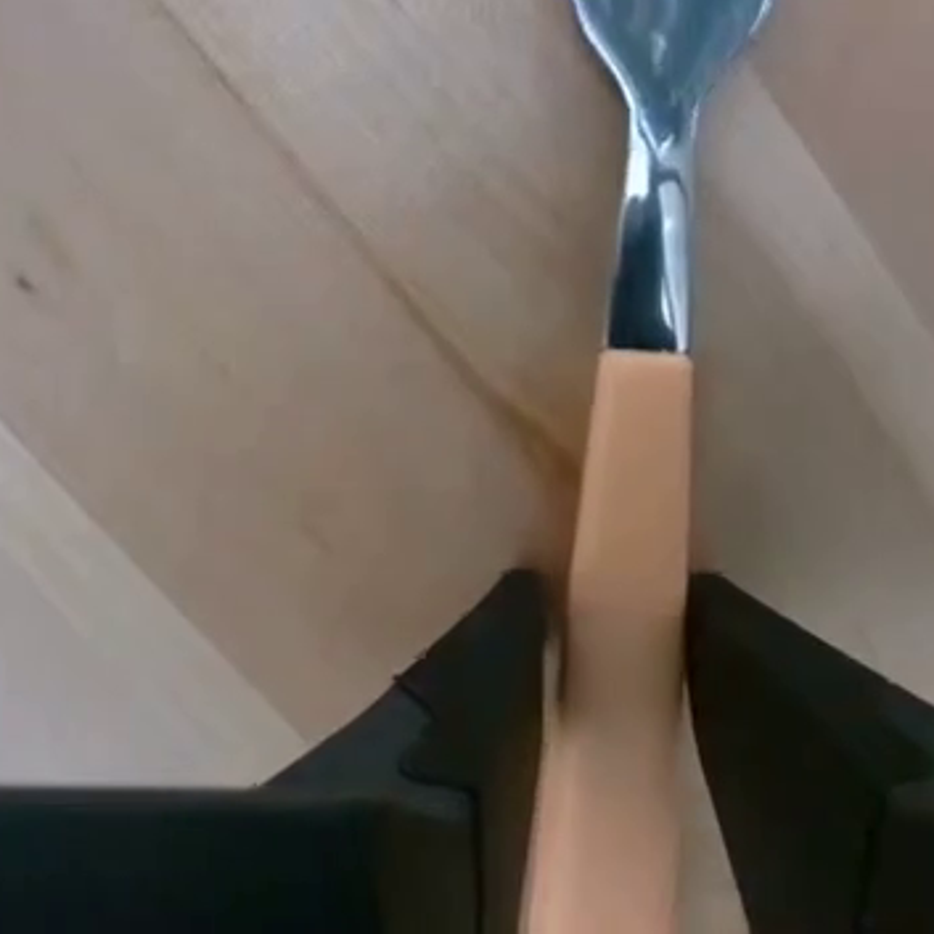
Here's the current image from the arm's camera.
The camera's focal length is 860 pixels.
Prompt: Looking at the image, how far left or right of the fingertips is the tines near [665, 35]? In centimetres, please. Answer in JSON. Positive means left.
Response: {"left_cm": -0.4}

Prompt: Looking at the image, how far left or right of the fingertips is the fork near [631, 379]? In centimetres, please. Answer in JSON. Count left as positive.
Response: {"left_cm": -0.2}

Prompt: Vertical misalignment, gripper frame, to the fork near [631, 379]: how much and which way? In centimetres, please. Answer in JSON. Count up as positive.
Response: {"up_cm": 3.3}

